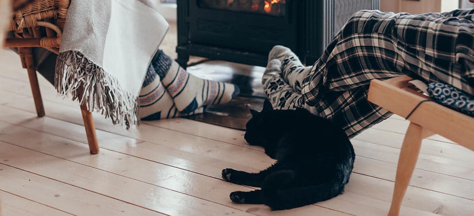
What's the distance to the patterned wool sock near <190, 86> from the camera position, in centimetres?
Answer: 282 centimetres, roughly.
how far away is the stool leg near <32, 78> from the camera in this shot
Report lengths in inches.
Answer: Roughly 107 inches from the viewpoint.
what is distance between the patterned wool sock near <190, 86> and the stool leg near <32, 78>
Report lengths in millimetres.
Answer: I'd say 577 millimetres.
